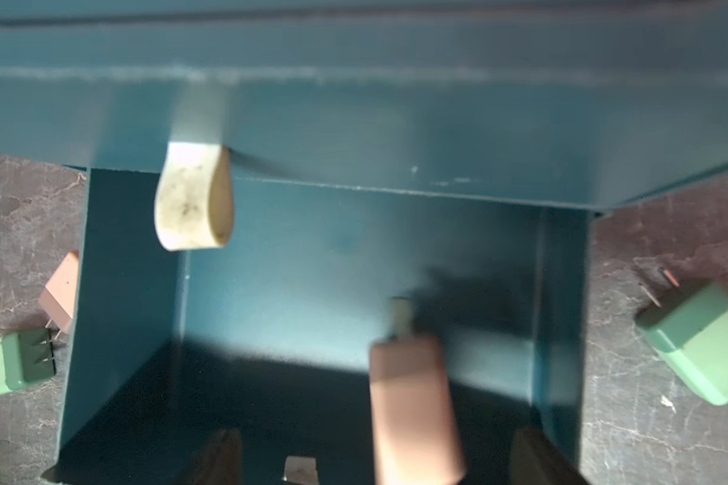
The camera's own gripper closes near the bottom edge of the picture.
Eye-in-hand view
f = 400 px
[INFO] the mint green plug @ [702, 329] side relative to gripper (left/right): Right.
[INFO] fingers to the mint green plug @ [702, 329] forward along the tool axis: 9.5 centimeters.
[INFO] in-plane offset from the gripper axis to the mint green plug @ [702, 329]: 16.3 centimeters right and 4.3 centimeters down.
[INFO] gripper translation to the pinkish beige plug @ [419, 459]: 1.6 centimeters right, 3.9 centimeters down and 2.7 centimeters forward.
